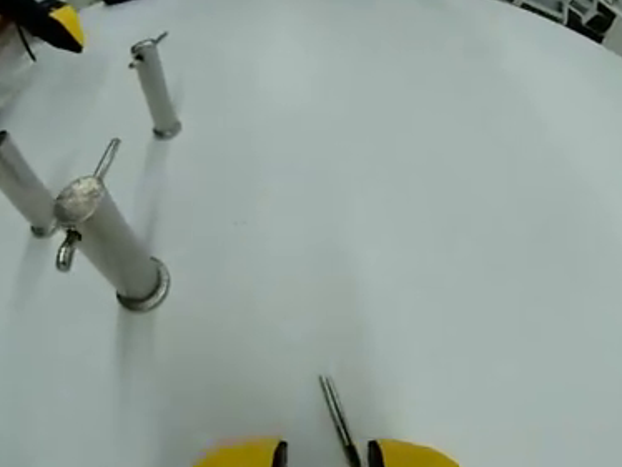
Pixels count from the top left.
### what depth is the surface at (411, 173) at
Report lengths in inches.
7.5 in

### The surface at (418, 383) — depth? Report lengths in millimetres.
129 mm

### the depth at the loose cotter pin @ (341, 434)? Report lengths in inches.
4.6 in

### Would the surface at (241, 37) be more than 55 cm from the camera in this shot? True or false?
False

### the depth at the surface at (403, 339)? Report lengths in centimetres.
13.9 cm

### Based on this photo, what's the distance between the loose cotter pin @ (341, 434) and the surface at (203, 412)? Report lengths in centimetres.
5.4 cm

